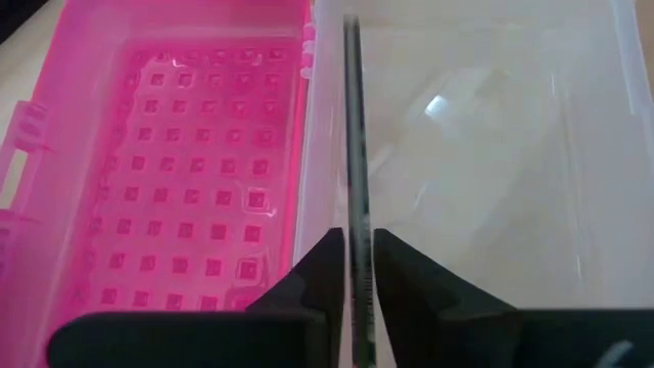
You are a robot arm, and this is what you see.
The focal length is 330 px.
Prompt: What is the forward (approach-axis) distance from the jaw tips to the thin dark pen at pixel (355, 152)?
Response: Roughly 1.5 centimeters.

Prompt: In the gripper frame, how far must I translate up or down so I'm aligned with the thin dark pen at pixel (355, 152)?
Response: 2.7 centimeters up.

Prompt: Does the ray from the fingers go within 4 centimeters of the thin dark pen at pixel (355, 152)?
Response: Yes.

